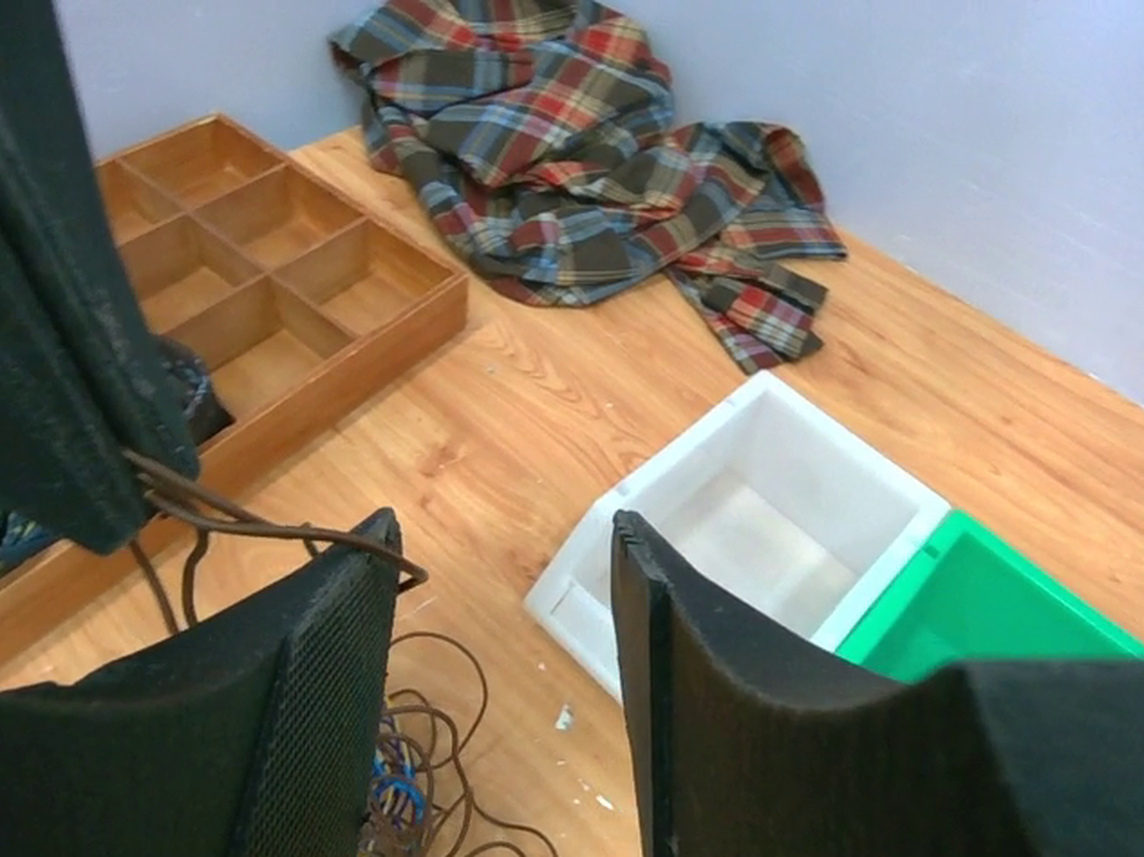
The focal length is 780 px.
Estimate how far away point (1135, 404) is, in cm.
56.9
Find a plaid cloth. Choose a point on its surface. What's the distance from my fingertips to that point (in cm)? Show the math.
Where the fingertips would meet: pixel (507, 532), depth ~ 14.9 cm
Plaid cloth: pixel (581, 199), depth ~ 60.5 cm
Ahead = object depth - fingertip depth = 60.5 - 14.9 = 45.6 cm
Right of the fingertips ~ 3.9 cm
Down from the fingertips ~ -19.8 cm
Straight-line distance = sqrt(ahead**2 + right**2 + down**2) = sqrt(45.6**2 + 3.9**2 + (-19.8)**2) = 49.9 cm
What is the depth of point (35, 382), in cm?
8.7
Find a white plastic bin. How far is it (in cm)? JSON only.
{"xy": [778, 501], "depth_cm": 46.4}
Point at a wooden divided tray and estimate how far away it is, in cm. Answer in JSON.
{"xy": [308, 302], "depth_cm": 47.3}
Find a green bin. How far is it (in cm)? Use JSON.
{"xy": [969, 606], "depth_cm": 40.1}
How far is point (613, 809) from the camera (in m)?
0.357
